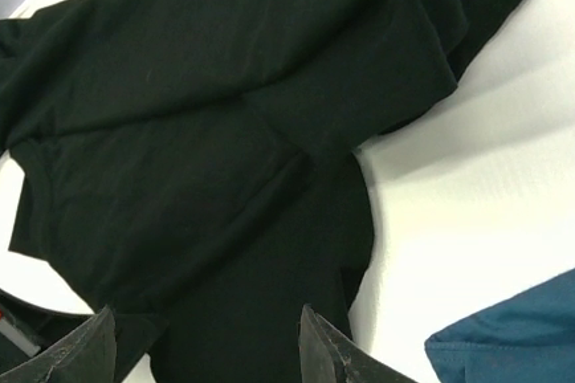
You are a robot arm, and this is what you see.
- how far is the black cloth seen at <172, 109> in front of gripper along the direction its pointing
No need to be exact.
- 0.25 metres forward.
- How much left-right adjustment before the fingers are lined up with the black cloth seen at <172, 109>? No need to be exact.
- Maybe 0.03 metres to the left.
